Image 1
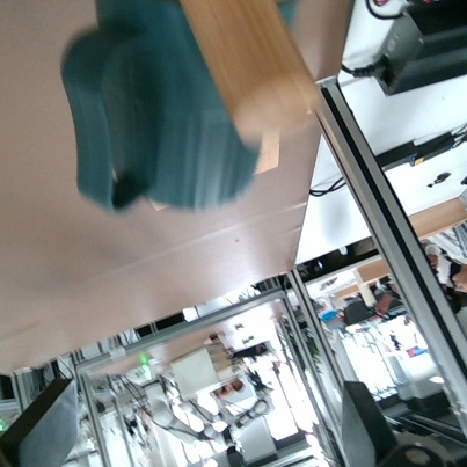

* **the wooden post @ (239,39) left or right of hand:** right
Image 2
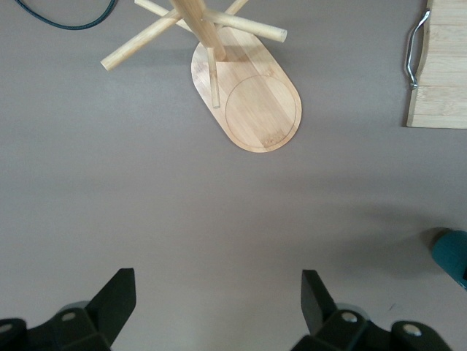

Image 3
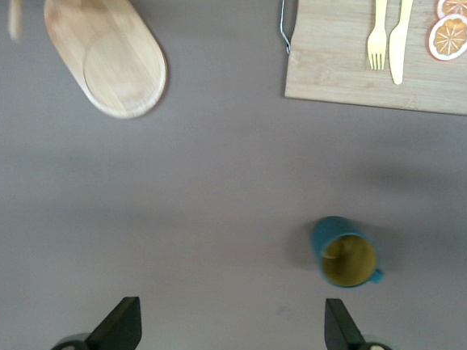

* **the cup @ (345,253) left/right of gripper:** right
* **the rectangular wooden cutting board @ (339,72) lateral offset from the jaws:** right 5.4 in
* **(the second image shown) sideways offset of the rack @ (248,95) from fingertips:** right 1.2 in
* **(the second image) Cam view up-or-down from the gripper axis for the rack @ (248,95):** up
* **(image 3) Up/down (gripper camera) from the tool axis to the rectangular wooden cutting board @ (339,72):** up
